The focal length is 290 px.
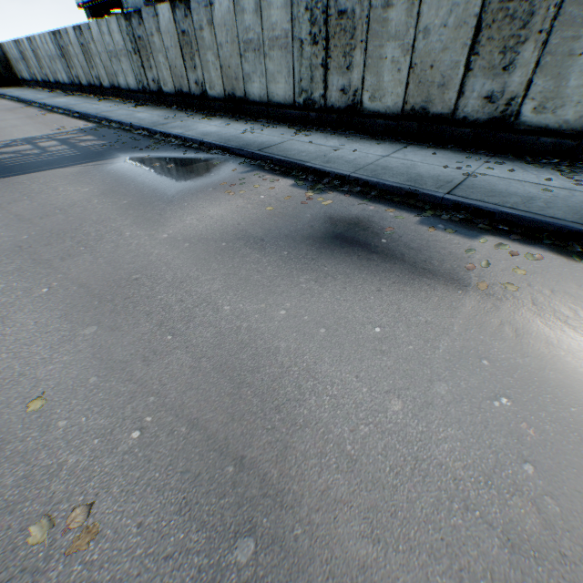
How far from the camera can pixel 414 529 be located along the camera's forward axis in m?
1.74

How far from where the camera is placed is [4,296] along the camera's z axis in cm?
365

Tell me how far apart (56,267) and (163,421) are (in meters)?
3.20

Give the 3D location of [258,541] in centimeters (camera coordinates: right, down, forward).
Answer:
(-20, 148, 173)

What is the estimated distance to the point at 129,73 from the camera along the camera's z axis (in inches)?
595

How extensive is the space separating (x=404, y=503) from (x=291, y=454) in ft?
2.56

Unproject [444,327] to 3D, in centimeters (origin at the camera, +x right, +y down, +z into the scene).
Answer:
(154, 36, 294)

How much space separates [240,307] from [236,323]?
0.83 ft

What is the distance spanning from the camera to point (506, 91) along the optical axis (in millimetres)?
5898

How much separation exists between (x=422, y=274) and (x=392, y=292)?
0.56 meters

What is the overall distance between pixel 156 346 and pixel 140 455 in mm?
1050

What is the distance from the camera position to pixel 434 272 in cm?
363

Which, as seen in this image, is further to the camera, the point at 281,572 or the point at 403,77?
the point at 403,77

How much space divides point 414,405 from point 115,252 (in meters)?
4.38

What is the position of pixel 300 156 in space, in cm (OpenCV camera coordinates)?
(21, -324, 699)

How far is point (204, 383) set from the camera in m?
2.57

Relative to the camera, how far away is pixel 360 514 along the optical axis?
1.81 m

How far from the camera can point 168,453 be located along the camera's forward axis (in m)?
2.13

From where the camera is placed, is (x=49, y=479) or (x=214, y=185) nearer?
(x=49, y=479)

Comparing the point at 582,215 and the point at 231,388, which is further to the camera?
the point at 582,215

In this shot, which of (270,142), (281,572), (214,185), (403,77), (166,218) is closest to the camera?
(281,572)

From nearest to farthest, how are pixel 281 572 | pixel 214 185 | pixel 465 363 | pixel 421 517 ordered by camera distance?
pixel 281 572, pixel 421 517, pixel 465 363, pixel 214 185

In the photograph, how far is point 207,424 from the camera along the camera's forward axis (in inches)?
90.0
